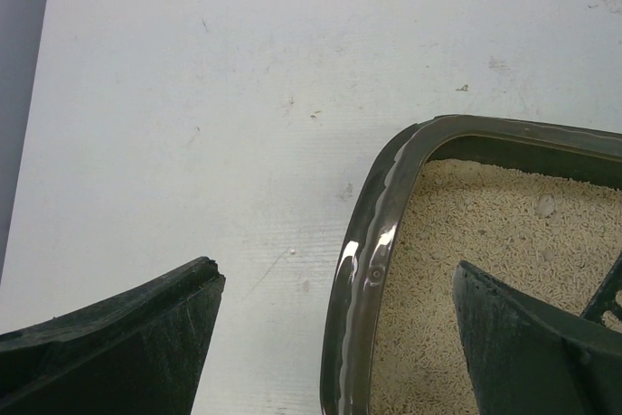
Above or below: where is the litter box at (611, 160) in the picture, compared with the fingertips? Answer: The litter box at (611, 160) appears above the fingertips in the picture.
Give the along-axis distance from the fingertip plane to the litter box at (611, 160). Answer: Only counting the approach direction, the litter box at (611, 160) is forward of the fingertip plane by 4.1 inches.
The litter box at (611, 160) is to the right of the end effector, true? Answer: Yes
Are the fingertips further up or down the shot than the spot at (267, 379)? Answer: In the shot, the fingertips appear further up.
